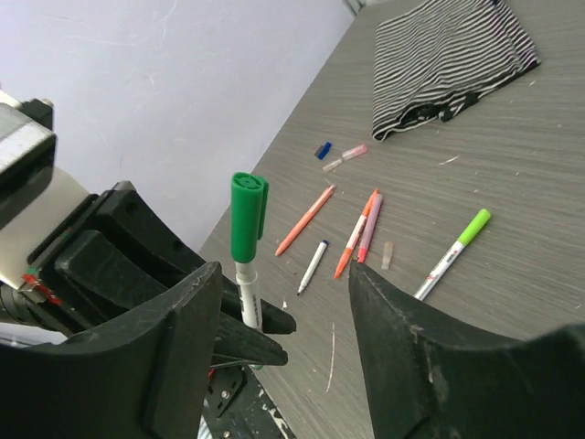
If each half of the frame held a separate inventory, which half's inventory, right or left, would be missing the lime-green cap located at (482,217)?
left
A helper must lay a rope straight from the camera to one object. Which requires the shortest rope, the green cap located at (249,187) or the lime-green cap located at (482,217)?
the green cap
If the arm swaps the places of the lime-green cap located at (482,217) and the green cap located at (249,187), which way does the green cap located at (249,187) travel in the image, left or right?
right
